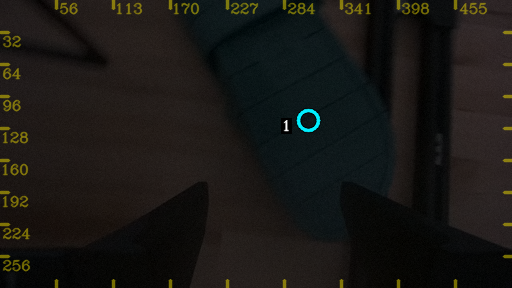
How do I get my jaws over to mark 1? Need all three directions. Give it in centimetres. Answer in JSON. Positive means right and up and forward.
{"right_cm": 2.7, "up_cm": 0.7, "forward_cm": 8.6}
